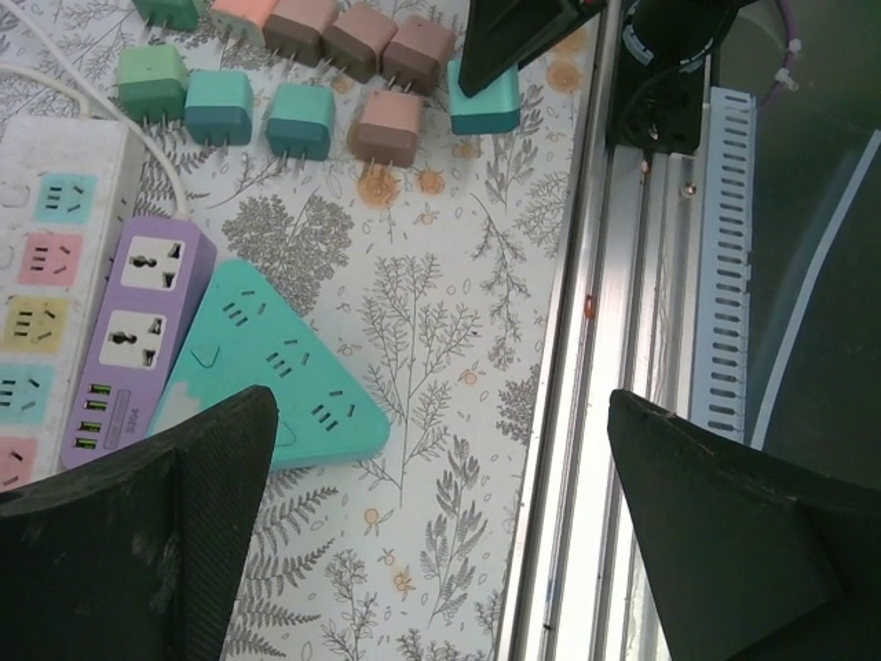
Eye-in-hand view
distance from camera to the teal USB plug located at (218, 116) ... 14.5 in.
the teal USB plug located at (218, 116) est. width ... 1.7 in.
